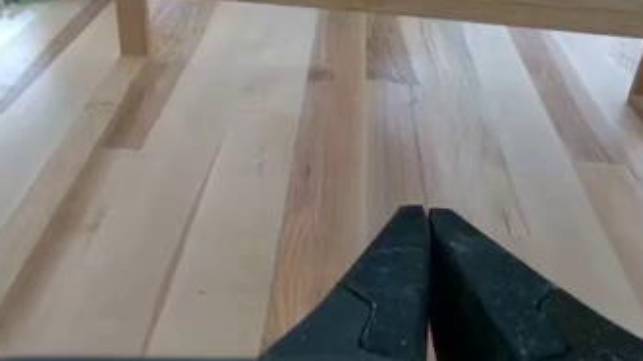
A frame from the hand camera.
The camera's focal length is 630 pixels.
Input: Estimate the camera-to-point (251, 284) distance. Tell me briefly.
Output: Around 0.310 metres.
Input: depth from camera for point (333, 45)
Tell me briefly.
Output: Depth: 0.527 metres.
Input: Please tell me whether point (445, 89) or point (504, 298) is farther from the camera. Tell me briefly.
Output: Point (445, 89) is further.
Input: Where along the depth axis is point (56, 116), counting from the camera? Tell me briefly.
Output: The depth is 0.415 metres.
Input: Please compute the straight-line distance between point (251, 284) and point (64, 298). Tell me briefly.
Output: Looks like 0.084 metres.
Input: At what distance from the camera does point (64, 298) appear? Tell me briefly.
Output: It's roughly 0.296 metres from the lens.
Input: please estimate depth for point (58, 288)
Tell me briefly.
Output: I'd say 0.301 metres.
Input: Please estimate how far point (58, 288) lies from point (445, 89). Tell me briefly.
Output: Around 0.305 metres.
